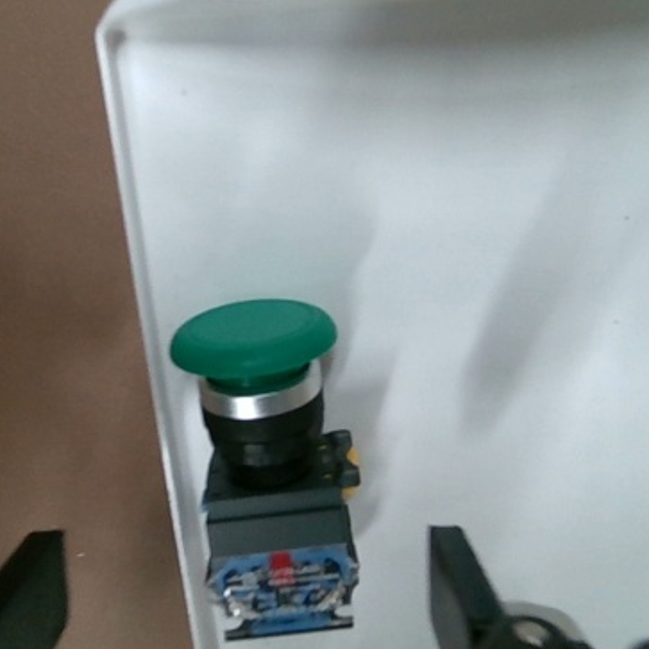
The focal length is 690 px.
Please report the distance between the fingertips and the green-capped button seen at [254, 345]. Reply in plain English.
The green-capped button seen at [254, 345] sits 4.8 centimeters from the gripper's fingertips.
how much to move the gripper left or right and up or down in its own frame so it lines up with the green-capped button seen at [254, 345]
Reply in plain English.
To line the gripper up with the green-capped button seen at [254, 345] in its own frame, it should move 0.2 centimeters right and 4.7 centimeters up.
